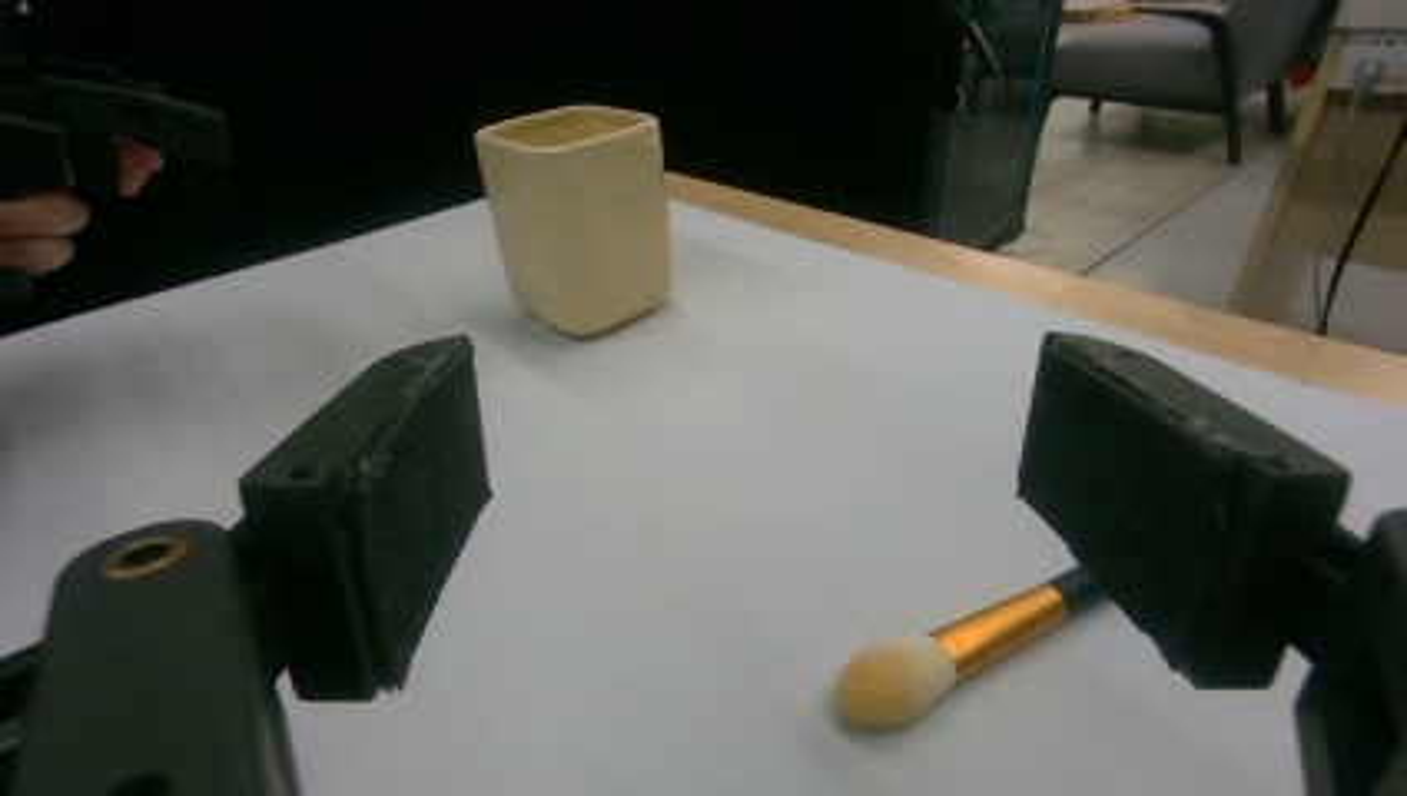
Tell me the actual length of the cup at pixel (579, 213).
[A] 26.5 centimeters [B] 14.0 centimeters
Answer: [B] 14.0 centimeters
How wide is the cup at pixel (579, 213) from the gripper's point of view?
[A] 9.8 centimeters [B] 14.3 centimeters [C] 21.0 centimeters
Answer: [A] 9.8 centimeters
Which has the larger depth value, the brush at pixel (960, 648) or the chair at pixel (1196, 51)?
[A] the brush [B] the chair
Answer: [B] the chair
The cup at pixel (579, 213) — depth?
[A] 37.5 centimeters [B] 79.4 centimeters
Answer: [A] 37.5 centimeters
